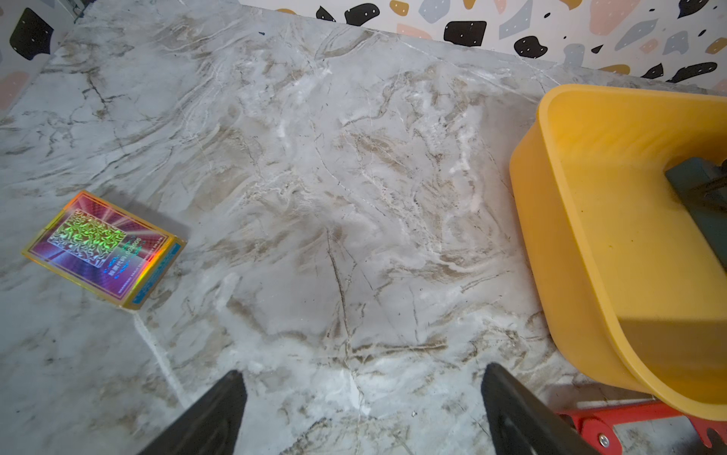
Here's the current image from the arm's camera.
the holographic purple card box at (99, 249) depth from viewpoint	0.196 m
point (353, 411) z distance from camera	0.188 m
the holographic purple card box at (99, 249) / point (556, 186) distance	0.351 m
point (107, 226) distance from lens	0.202 m
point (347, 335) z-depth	0.206 m
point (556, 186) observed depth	0.191 m
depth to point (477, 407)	0.196 m
